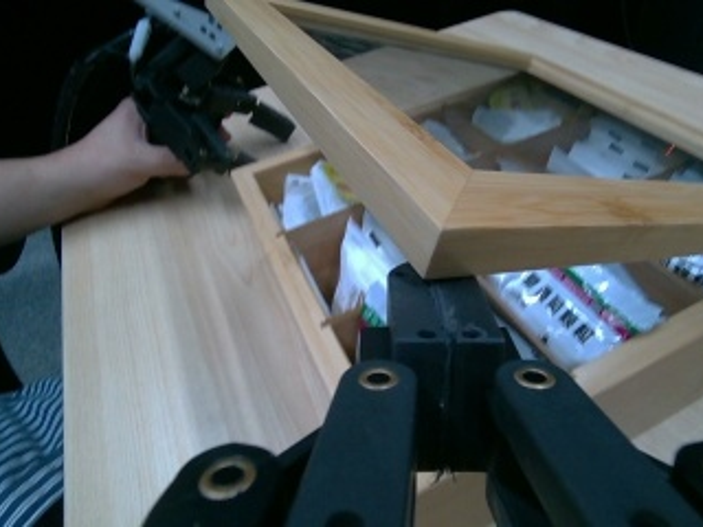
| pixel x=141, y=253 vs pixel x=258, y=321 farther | pixel x=141, y=253 |
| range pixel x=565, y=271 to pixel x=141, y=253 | 12 inches |
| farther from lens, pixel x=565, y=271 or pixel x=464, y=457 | pixel x=565, y=271 |
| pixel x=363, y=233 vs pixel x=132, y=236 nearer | pixel x=363, y=233 |
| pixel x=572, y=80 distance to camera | 12 inches |
